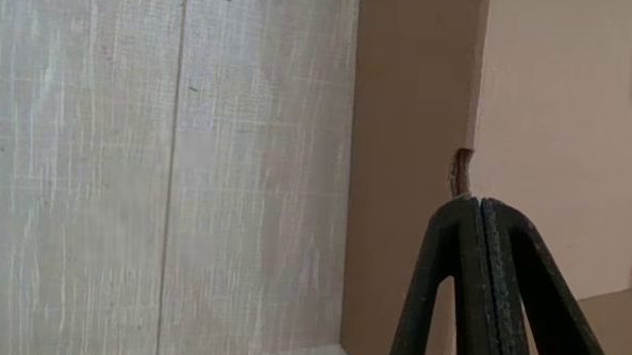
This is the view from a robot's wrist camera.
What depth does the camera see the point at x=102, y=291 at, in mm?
roughly 375 mm
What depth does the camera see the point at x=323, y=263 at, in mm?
roughly 418 mm
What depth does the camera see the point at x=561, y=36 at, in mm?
roughly 428 mm
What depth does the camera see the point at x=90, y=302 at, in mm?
roughly 375 mm
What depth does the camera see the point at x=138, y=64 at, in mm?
roughly 351 mm
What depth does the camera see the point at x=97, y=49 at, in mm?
roughly 343 mm
